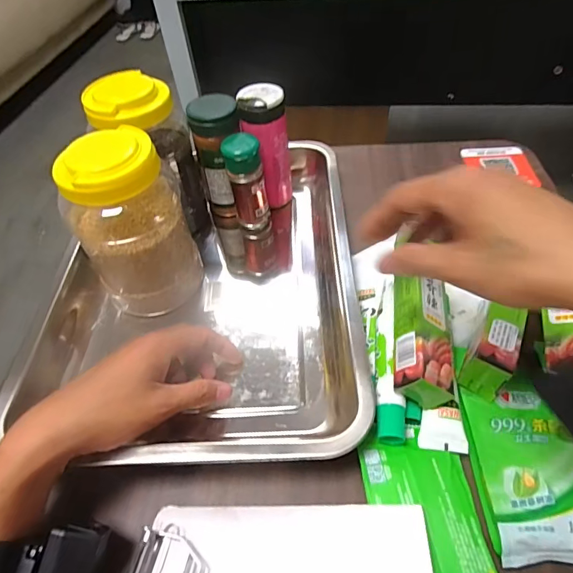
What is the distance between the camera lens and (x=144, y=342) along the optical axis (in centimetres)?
31.6

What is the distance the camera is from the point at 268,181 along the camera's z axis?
18.81 inches

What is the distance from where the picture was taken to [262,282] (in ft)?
1.960

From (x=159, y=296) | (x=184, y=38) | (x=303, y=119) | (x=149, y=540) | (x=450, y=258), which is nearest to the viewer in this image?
(x=450, y=258)

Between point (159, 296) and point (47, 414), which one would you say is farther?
point (159, 296)

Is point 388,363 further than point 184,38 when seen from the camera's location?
No

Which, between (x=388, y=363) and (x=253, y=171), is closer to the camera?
(x=388, y=363)

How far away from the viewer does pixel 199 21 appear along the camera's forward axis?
108.3 cm

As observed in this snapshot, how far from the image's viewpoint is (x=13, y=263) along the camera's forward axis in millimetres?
1527

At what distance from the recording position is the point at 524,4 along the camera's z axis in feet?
3.206

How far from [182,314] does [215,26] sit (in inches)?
36.95

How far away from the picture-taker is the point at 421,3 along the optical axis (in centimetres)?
106.3

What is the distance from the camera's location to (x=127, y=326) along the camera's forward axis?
1.403 feet

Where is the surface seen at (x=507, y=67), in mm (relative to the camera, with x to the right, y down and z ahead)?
(566, -561, 1069)

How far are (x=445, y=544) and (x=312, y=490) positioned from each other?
0.317ft

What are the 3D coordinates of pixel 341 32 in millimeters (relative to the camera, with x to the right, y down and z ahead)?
(149, -690, 1133)

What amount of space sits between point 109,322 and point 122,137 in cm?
18.7

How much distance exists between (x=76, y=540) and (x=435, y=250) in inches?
11.09

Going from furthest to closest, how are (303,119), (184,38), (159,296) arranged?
(303,119)
(184,38)
(159,296)

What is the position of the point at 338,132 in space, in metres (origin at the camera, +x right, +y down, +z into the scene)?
(0.167, -0.493, 1.336)

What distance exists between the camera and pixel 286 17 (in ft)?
3.586

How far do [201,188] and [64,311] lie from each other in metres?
0.209

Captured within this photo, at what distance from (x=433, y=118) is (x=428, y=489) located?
1.197m
